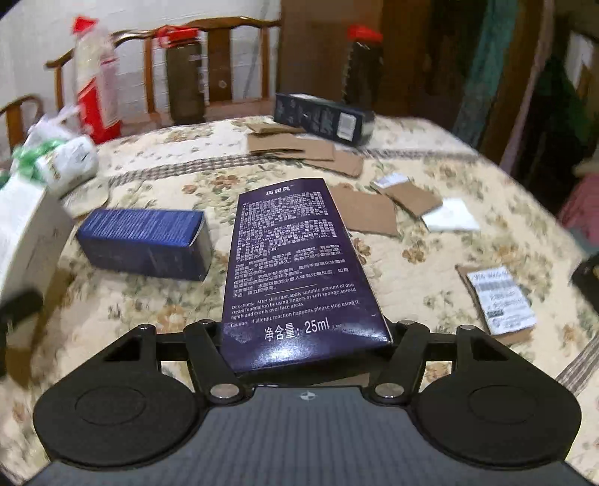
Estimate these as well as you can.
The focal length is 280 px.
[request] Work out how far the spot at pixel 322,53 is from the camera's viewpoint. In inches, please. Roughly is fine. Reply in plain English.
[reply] The estimated depth of the spot at pixel 322,53 from the camera is 32in.
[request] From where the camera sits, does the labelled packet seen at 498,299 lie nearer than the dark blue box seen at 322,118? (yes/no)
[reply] yes
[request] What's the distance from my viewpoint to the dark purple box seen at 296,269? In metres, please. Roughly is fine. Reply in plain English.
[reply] The dark purple box seen at 296,269 lies at roughly 0.11m from the camera.
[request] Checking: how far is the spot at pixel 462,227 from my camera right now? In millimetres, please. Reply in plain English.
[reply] The spot at pixel 462,227 is at a depth of 241mm.
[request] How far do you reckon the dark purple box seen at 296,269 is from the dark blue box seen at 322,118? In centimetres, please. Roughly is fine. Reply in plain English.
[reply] A straight line from the dark purple box seen at 296,269 to the dark blue box seen at 322,118 would be 29cm long.
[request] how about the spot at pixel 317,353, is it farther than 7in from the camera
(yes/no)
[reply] no
